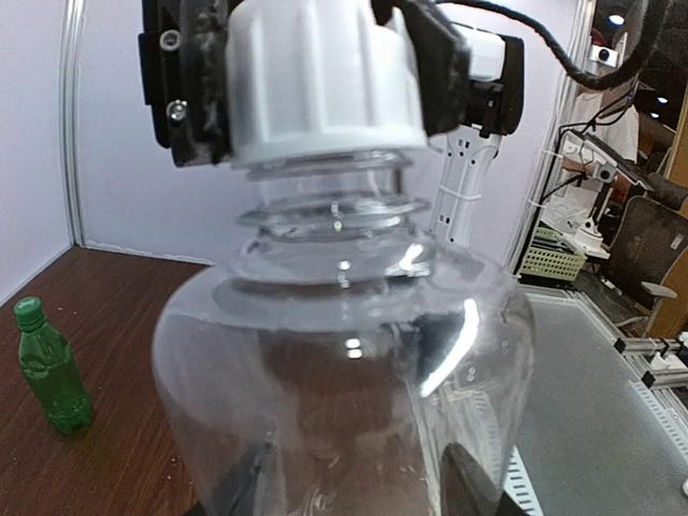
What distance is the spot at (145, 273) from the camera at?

61.1 cm

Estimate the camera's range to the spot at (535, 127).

62.7 cm

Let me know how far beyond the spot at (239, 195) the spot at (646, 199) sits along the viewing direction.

93.1 cm

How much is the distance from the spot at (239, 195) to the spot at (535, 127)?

61.0 cm

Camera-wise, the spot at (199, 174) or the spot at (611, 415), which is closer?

the spot at (611, 415)

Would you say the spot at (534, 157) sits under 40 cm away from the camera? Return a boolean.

false

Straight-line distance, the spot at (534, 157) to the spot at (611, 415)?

51.2 cm

